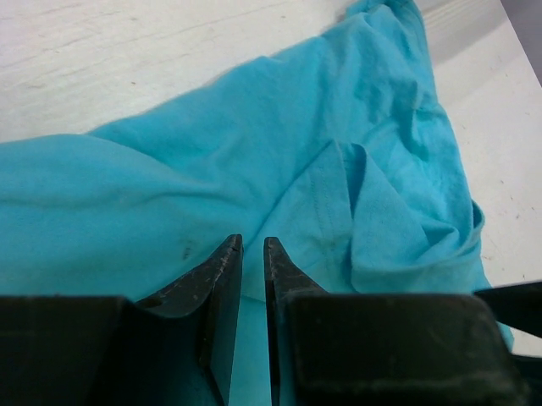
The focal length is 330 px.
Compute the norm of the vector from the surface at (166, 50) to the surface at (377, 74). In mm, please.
135 millimeters
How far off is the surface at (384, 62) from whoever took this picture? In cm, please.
21.9 centimeters
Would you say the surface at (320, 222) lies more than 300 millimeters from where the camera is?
no
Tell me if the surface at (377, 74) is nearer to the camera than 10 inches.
yes
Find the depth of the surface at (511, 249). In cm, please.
30.0 centimeters
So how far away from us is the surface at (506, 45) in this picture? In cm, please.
34.6 centimeters
